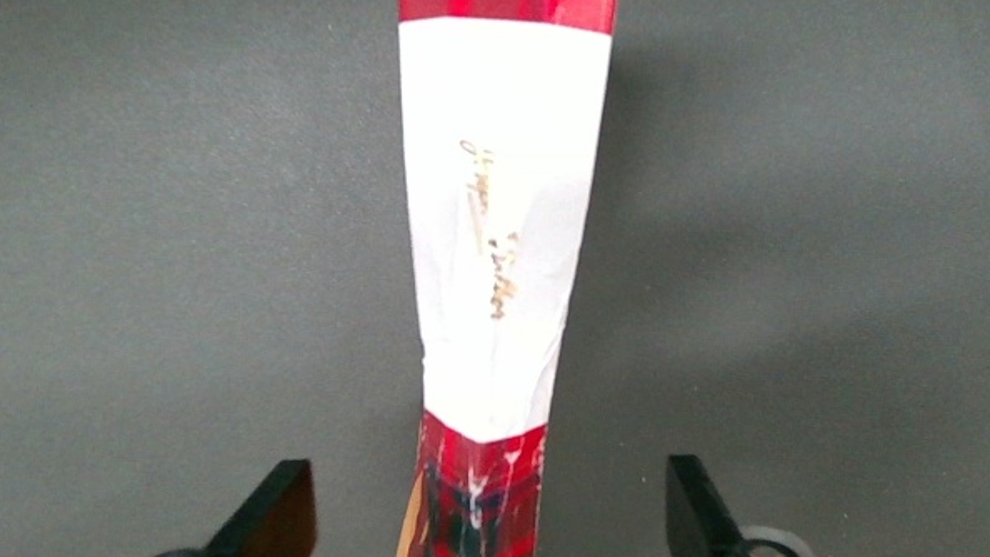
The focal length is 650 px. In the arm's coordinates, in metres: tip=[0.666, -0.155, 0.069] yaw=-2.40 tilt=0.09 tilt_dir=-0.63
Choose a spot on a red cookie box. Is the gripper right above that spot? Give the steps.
Red cookie box: pixel (500, 270)
Spot straight below the gripper: (485, 467)
Gap right in the picture ≈ 0.007 m
Gap up in the picture ≈ 0.055 m
Picture right, in the arm's axes = (cos(yaw), sin(yaw)) = (cos(-2.40), sin(-2.40)) = (-0.737, -0.675)
Picture up, in the arm's axes = (-sin(yaw), cos(yaw)) = (0.675, -0.737)
Move = gap right · picture right + gap up · picture up = 0.007 · (-0.737, -0.675) + 0.055 · (0.675, -0.737) = (0.032, -0.045) m
New position = tip + move = (0.666, -0.155) + (0.032, -0.045) = (0.698, -0.200) m
Distance to move = √(0.032² + (-0.045)²) = 0.055 m
Lined up (within 0.02 m)? 0.055 ≥ 0.02, so no
